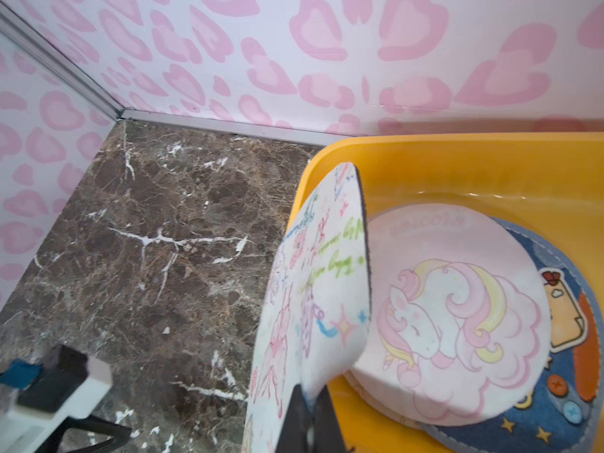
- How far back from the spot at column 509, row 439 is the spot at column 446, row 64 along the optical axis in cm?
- 4.5 centimeters
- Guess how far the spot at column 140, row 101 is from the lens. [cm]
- 53.8 centimeters
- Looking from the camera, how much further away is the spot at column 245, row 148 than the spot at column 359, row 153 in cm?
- 14.4 centimeters
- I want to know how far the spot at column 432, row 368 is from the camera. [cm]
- 21.3 centimeters
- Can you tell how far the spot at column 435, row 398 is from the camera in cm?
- 20.7 centimeters
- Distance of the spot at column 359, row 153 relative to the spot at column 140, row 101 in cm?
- 51.5 centimeters
